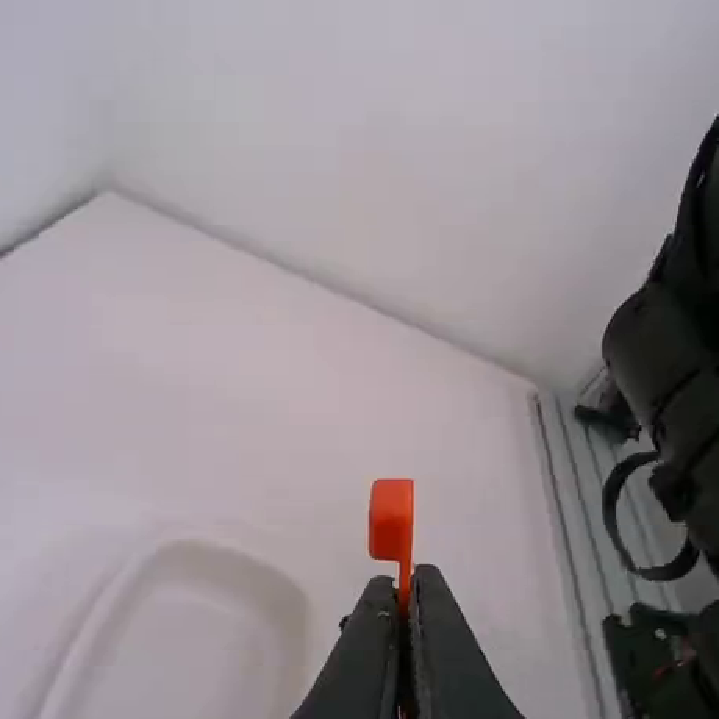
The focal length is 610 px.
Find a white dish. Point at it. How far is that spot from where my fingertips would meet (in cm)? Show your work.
Where the fingertips would meet: at (405, 602), depth ~ 9.5 cm
White dish: at (186, 660), depth ~ 41.1 cm
Forward = object depth - fingertip depth = 41.1 - 9.5 = 31.6 cm
Right of the fingertips ~ -14.7 cm
Down from the fingertips ~ 15.5 cm
Distance = sqrt(forward**2 + right**2 + down**2) = sqrt(31.6**2 + (-14.7)**2 + 15.5**2) = 38.1 cm
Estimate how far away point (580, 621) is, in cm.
59.6
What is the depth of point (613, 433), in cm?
86.9
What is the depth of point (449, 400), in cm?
81.8
